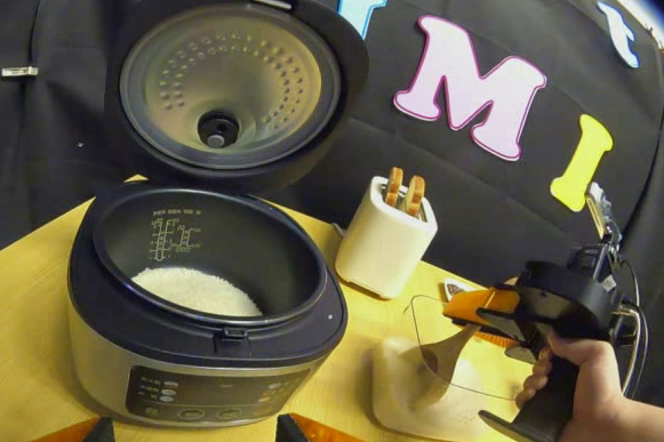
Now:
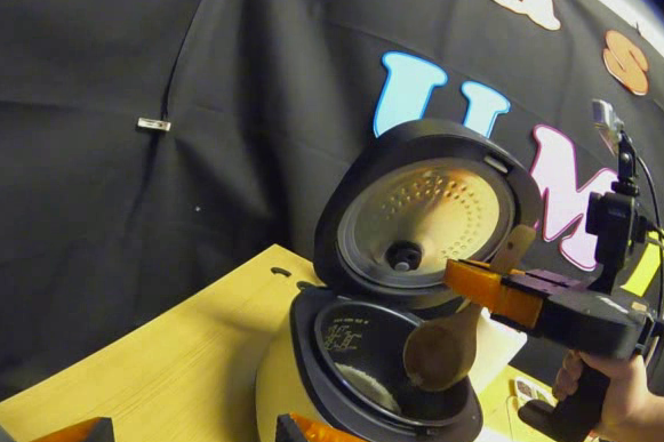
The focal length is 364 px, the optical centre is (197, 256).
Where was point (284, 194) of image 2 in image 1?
hidden
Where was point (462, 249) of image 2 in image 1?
[290, 115]
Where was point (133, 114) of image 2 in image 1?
out of view
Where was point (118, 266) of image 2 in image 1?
[13, 219]
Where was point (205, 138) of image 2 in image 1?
[75, 75]
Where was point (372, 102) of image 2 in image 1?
hidden
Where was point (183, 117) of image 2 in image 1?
[50, 60]
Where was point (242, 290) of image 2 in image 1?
hidden
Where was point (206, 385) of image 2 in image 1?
[46, 304]
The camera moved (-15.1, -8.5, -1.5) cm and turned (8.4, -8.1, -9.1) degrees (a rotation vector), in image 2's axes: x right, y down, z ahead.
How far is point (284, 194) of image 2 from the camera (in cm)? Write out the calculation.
Match in image 1: hidden, so can't triangulate
Depth by eye ≈ 92.1 cm
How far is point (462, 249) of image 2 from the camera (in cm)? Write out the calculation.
Match in image 1: (290, 115)
Lens distortion: too large to triangulate
Depth by eye ≈ 35.3 cm
